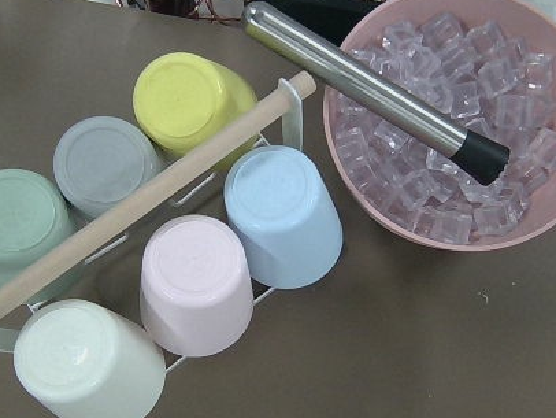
The depth at the surface at (340,329) is 0.50 m.
Between the surface at (414,373) and the surface at (271,37), the one closer to the camera is the surface at (271,37).
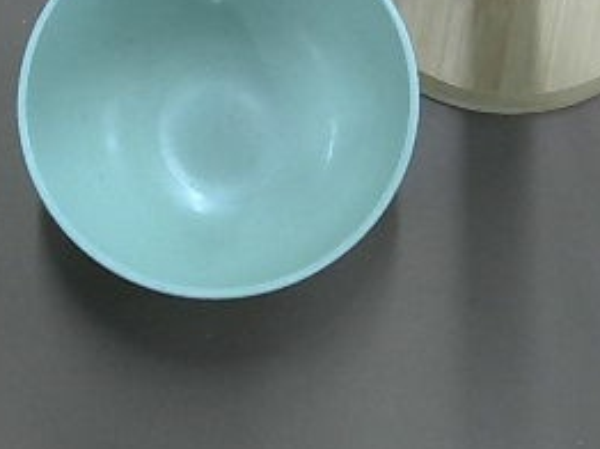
The depth at the surface at (131,26) is 0.38 m.
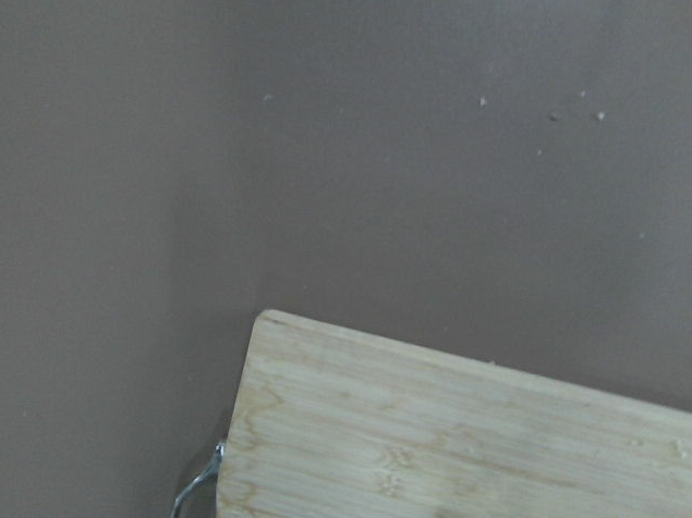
The depth at the surface at (429,366) is 0.22 m.
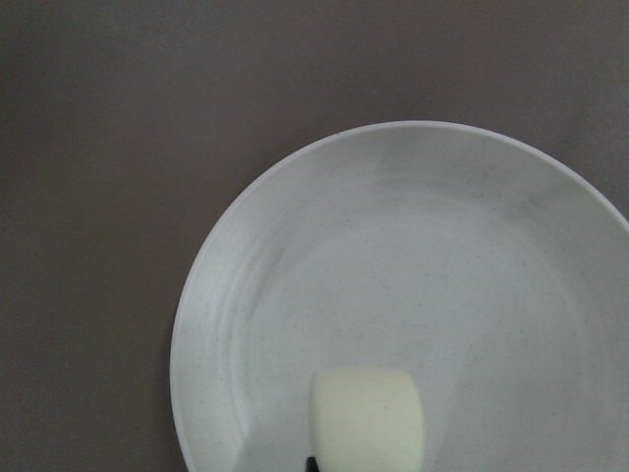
The depth at the surface at (180,454) is 0.21 m.
